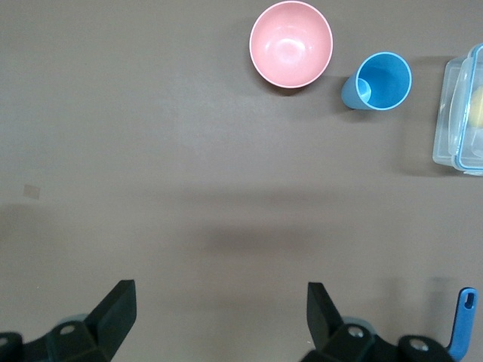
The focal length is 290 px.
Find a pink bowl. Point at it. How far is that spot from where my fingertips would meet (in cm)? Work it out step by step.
Where the fingertips would meet: at (224, 288), depth ≈ 16.4 cm
Pink bowl: at (290, 37), depth ≈ 50.0 cm
Ahead = object depth - fingertip depth = 50.0 - 16.4 = 33.6 cm
Right of the fingertips ≈ 9.2 cm
Down from the fingertips ≈ -30.9 cm
Straight-line distance = √(ahead² + right² + down²) = √(33.6² + 9.2² + (-30.9)²) = 46.6 cm
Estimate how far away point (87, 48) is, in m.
0.517
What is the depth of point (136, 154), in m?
0.542
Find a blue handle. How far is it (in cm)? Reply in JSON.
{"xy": [458, 346], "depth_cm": 50.7}
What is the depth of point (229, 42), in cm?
51.8
